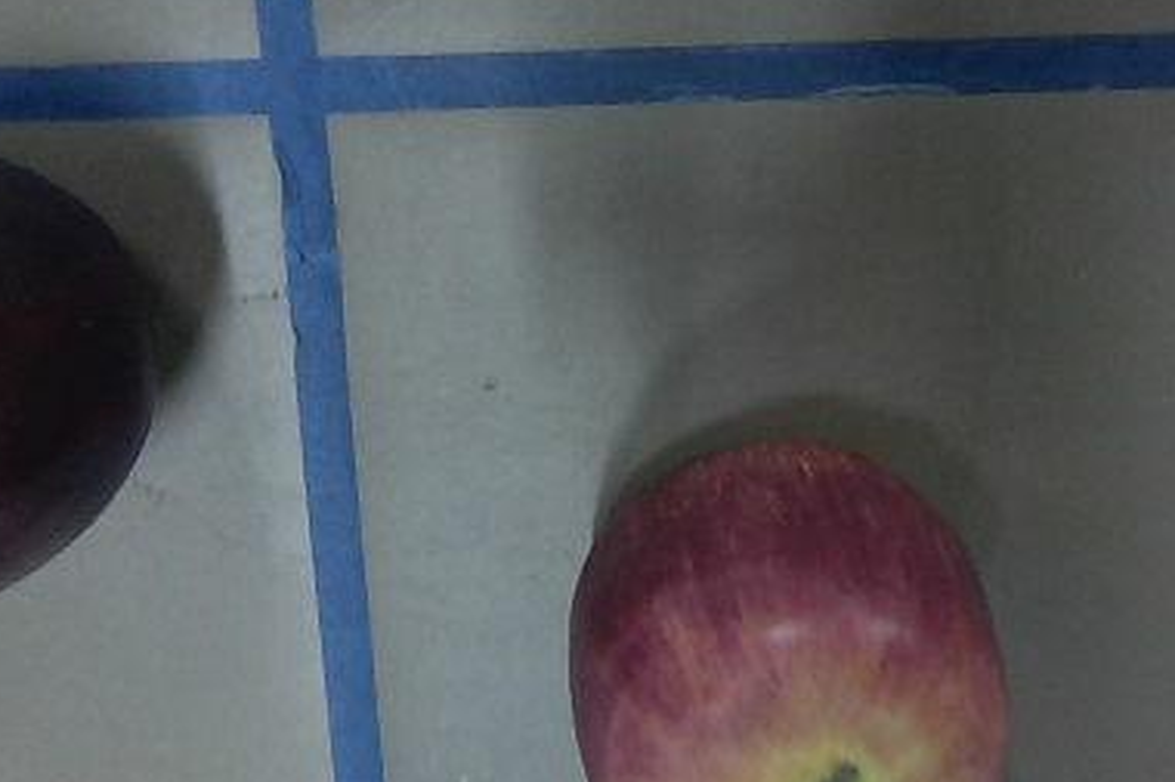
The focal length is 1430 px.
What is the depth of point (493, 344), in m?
0.266
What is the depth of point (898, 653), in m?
0.219
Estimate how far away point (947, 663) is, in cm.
22.0
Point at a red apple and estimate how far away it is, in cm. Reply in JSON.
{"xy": [786, 656], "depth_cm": 21.8}
